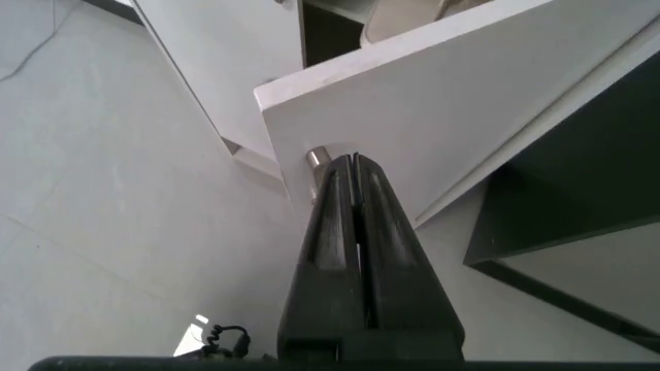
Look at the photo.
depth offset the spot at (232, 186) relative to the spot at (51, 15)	-216 mm
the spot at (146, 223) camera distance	938 mm
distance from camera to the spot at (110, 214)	947 mm
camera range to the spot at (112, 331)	862 mm
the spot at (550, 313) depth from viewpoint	866 mm
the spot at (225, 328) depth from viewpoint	854 mm
